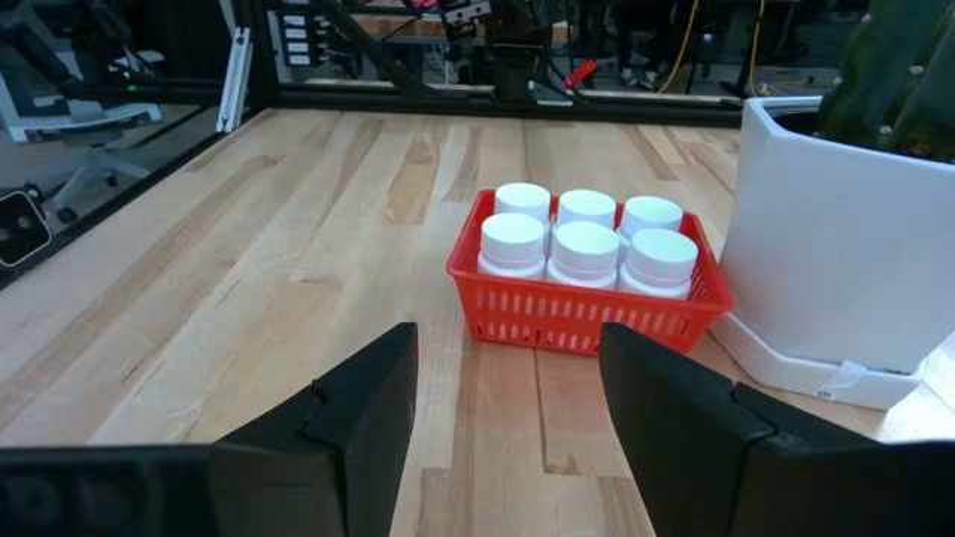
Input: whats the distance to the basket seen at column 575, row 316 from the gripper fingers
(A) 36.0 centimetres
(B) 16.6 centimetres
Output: (B)
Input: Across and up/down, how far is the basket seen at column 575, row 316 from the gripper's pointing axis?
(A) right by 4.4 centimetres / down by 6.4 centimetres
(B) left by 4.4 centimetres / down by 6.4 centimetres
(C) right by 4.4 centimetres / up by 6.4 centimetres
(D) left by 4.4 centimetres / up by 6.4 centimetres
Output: (A)
